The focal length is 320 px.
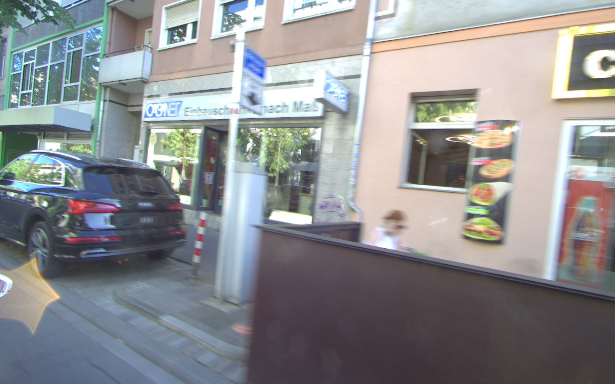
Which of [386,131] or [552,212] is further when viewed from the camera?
[386,131]

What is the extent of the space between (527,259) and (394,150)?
2.82 meters

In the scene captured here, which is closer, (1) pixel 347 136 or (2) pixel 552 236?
(2) pixel 552 236

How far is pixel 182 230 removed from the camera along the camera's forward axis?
5.00 meters

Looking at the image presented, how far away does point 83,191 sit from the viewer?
13.3 ft

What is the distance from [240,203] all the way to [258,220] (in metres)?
0.31

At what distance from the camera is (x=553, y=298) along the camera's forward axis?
15.8 feet

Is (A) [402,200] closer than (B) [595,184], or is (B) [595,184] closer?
(B) [595,184]

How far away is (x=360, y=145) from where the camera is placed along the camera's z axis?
6.50 meters

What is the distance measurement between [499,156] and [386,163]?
191 cm

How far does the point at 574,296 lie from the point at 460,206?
202cm

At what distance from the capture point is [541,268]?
491 centimetres

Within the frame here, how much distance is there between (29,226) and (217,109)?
511 cm

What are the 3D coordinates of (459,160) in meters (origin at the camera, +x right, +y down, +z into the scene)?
(5.08, -1.30, 10.64)

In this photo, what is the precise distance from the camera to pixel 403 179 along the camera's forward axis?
631cm

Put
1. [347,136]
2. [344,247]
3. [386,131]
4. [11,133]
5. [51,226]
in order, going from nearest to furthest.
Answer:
1. [344,247]
2. [51,226]
3. [386,131]
4. [347,136]
5. [11,133]

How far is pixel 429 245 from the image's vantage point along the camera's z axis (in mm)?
5758

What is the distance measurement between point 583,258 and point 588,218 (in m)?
0.57

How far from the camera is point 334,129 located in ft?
22.4

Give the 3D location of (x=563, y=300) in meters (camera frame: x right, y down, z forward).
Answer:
(3.86, 1.46, 4.78)

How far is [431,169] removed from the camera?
11031 mm

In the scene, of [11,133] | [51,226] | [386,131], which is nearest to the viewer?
[51,226]

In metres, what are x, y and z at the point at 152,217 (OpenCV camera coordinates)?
(-2.24, 0.23, 4.54)
